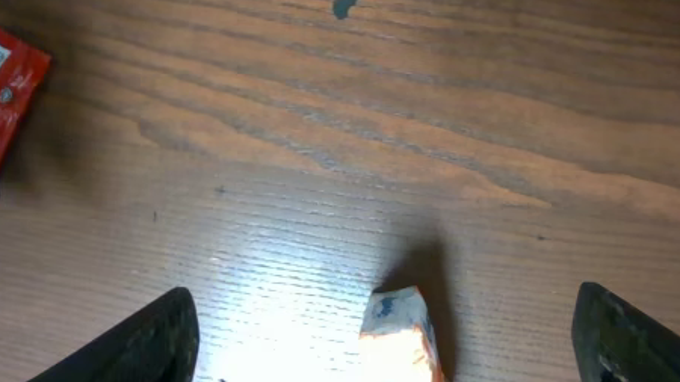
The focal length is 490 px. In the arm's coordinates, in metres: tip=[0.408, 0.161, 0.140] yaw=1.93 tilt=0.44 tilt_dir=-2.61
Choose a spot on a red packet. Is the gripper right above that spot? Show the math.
Red packet: pixel (8, 76)
Going straight down, the gripper lands at: (402, 222)
Gap right in the image ≈ -0.201 m
Gap up in the image ≈ 0.071 m
Image right, in the arm's axes = (cos(yaw), sin(yaw)) = (cos(1.93), sin(1.93)) = (-0.352, 0.936)
Image up, in the arm's axes = (-sin(yaw), cos(yaw)) = (-0.936, -0.352)
Move = gap right · image right + gap up · image up = -0.201 · (-0.352, 0.936) + 0.071 · (-0.936, -0.352) = (0.004, -0.213) m
Target = tip + move = (0.408, 0.161) + (0.004, -0.213) = (0.412, -0.052) m
Distance to move = √(0.004² + (-0.213)²) = 0.213 m
Lined up (within 0.02 m)? 0.213 ≥ 0.02, so no
